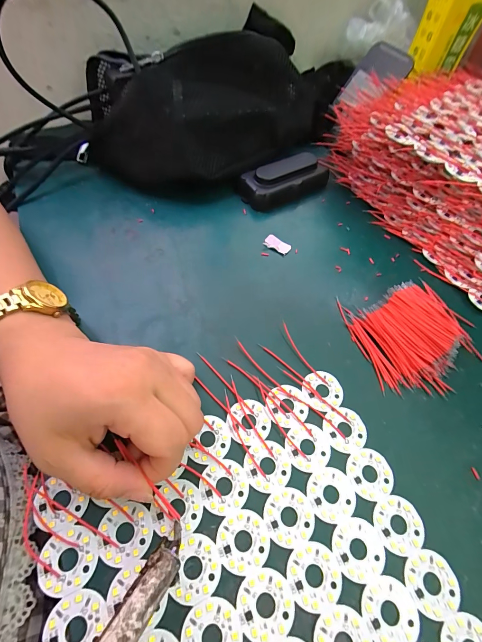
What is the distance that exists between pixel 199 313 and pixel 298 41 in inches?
18.49

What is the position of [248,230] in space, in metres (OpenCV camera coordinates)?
(0.008, -0.093, 0.314)

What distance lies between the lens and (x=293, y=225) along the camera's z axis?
32.6cm

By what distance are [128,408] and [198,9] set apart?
1.799 feet

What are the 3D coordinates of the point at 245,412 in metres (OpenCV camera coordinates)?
(0.004, 0.066, 0.221)

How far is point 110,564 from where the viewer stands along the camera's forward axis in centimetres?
17.0

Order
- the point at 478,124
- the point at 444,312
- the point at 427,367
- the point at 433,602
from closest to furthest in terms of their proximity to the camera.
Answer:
the point at 433,602 < the point at 427,367 < the point at 444,312 < the point at 478,124

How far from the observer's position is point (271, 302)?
27.0cm

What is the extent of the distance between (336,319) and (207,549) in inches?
7.61

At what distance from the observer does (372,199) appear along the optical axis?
13.76 inches

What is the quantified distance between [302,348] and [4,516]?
26.0 cm

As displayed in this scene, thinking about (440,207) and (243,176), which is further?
(243,176)

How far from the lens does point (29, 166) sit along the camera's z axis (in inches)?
13.62

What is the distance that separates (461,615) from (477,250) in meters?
0.271

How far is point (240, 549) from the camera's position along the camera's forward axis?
178mm

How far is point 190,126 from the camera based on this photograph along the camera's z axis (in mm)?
299

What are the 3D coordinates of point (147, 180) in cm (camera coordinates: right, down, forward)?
(-10.1, -15.2, 33.1)

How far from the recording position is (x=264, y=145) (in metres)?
0.344

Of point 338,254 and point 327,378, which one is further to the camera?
point 338,254

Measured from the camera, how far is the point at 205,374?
23.2 cm

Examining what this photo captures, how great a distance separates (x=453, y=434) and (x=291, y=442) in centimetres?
12.0

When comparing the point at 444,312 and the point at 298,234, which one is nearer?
the point at 444,312

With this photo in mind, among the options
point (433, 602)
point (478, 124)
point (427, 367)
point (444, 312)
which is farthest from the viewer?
point (478, 124)
